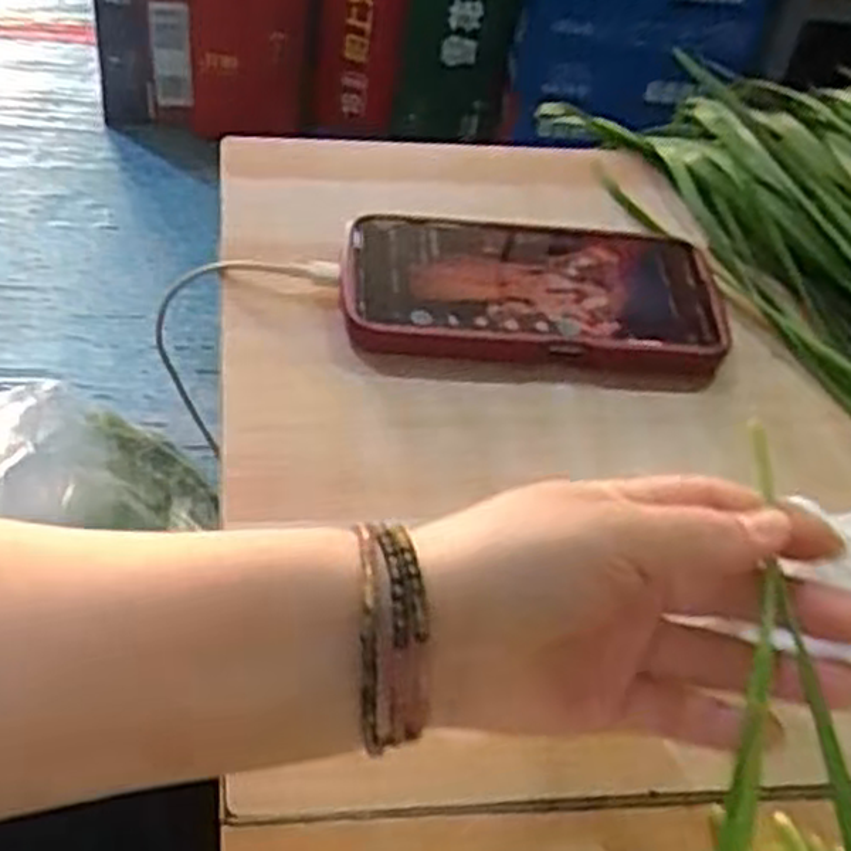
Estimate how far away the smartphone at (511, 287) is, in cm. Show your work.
Opposite edges: (338, 280), (726, 312)
Physical size parallel to the image plane ~ 16.6 cm
Size in the image = sqrt((726 - 338)**2 + (312 - 280)**2) = 389 px
Focal length ~ 1020 px
Depth = focal length * physical size / size in the image = 1020 * 16.6 / 389 = 43.5 cm
